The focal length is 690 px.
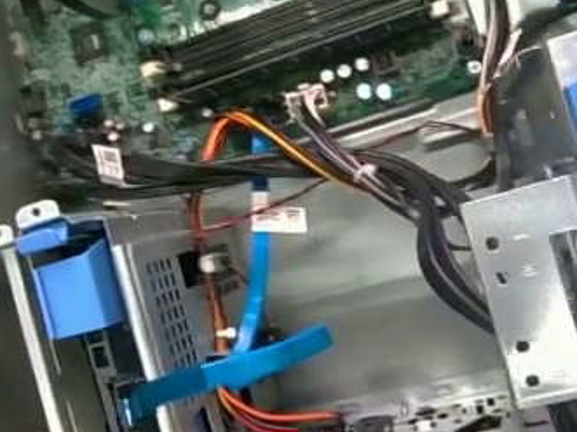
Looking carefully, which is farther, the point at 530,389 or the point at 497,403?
the point at 497,403

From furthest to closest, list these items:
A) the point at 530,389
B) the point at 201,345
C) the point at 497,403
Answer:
the point at 497,403 > the point at 201,345 > the point at 530,389

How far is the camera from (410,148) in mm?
356

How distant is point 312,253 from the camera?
380 mm

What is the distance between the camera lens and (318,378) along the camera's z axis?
382mm

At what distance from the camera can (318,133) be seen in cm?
30.8

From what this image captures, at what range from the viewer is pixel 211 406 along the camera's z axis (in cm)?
28.6

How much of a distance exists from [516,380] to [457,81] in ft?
0.596

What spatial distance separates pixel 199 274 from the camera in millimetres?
314

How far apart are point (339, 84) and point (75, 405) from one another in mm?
200

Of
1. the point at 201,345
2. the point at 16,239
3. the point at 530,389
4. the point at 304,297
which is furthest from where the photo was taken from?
the point at 304,297

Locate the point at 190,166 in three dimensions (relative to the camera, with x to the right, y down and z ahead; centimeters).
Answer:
(-4.3, -2.2, 30.1)

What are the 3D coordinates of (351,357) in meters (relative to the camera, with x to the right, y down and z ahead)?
(0.033, 0.077, 0.378)

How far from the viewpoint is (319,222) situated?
1.240 ft

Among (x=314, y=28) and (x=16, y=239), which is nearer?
(x=16, y=239)

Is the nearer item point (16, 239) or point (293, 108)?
point (16, 239)

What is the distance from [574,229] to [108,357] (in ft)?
0.507

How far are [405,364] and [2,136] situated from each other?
246 mm

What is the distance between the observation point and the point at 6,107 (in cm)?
37.1

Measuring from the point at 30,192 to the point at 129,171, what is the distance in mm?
94

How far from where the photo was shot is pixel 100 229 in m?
0.254

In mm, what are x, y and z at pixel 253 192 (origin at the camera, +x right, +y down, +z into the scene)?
(-17, -11, 320)

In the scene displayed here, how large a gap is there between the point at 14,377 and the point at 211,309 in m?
0.100
